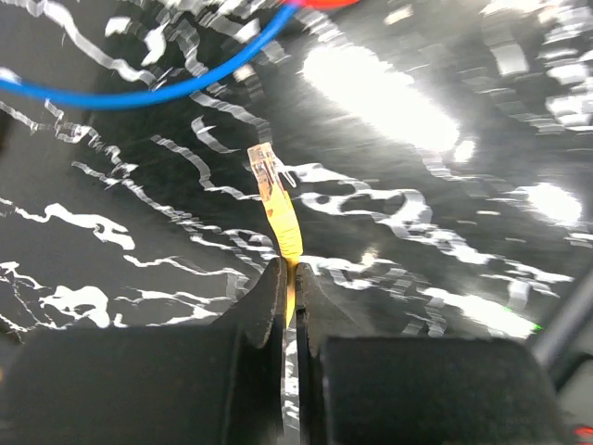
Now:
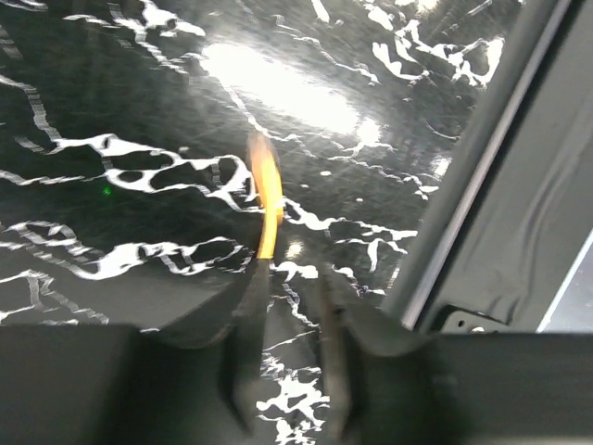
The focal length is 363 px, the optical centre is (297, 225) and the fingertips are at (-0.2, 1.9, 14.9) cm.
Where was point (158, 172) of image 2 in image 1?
[344, 199]
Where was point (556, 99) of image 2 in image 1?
out of view
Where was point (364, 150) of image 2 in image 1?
[525, 194]
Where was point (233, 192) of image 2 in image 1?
[407, 221]
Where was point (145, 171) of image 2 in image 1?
[332, 197]
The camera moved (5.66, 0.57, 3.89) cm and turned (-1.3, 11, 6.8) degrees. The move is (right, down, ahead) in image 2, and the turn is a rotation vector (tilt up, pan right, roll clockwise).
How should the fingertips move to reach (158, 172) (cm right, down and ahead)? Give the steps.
Match in image 1: (344, 199)
Lens distortion: small
With the camera's turn undone = (344, 199) rotated by (1.3, -11, -6.8) degrees = (270, 190)
Disparity in x = 270 - 158 = 112 px
Pixels from centre = 270 - 297 = -27 px
Depth = (focal length × move right - pixels from centre × move ahead) / disparity = (363 × 5.66 - (-27) × 3.89) / 112 = (2054.58 - (-105.03)) / 112 = 2159.61 / 112 = 19.3 cm
Right of the camera = (x - centre x) × depth / focal length = (158 - 297) × 19.3 / 363 = -7.4 cm
Down from the camera = (y - centre y) × depth / focal length = (172 - 225) × 19.3 / 363 = -2.8 cm
Offset = (right, down, depth) - fingertips = (-7.4, -2.8, 19.3) - (-0.2, 1.9, 14.9) = (-7.2, -4.7, 4.4) cm
Between the fingers? no
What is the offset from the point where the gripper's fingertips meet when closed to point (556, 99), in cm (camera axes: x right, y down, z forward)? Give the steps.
Match in image 1: out of view, so can't triangulate
Estimated depth ≈ 25.7 cm
Right of the camera ≈ 18.6 cm
Down from the camera ≈ -9.1 cm
Offset = (right, down, depth) - fingertips = (18.6, -9.1, 25.7) - (-0.2, 1.9, 14.9) = (18.8, -11.0, 10.8) cm
Between the fingers? no
